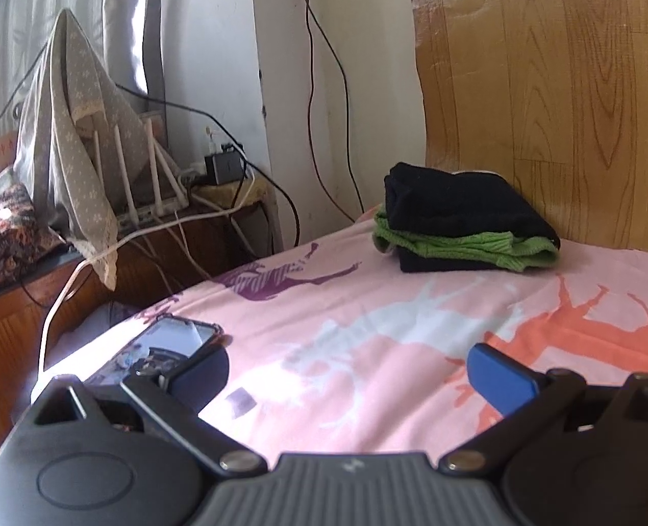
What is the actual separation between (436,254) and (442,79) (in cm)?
29.7

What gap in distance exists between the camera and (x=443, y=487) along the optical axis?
5.1 cm

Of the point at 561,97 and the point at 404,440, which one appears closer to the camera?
the point at 404,440

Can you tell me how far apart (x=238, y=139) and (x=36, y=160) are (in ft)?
1.280

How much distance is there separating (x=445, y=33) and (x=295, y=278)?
15.94 inches

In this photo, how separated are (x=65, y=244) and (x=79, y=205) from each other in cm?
13.3

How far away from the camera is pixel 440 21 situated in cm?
45.0

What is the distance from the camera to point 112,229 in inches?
17.55

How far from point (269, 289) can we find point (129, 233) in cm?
27.4

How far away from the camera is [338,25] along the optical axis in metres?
0.575

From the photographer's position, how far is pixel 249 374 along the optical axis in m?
0.258

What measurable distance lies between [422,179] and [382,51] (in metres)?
0.266

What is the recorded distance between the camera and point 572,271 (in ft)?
1.086

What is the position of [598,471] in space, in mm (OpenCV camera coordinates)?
(46, 36, 45)

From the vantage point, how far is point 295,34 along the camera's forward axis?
1.877ft

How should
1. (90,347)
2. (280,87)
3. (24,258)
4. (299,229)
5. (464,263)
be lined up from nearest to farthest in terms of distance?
(90,347), (464,263), (24,258), (280,87), (299,229)

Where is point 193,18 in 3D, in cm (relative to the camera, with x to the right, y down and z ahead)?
(-25.4, -45.4, 57.5)

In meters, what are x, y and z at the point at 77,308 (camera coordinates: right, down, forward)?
(-0.342, 0.063, 0.445)

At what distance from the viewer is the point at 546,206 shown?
45.1 cm

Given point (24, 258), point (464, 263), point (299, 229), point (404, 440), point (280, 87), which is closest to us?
point (404, 440)

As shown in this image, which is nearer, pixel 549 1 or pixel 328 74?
pixel 549 1

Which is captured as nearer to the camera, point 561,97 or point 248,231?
point 561,97

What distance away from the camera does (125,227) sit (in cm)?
52.4
